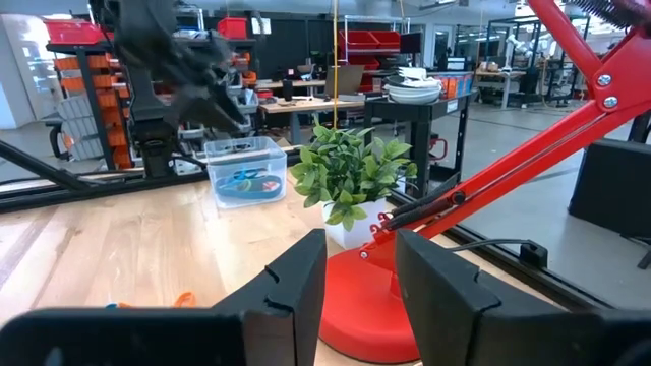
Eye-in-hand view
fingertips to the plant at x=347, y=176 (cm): 28
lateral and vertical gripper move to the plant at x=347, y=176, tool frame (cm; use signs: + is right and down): (1, 7)
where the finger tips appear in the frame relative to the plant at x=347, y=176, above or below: below
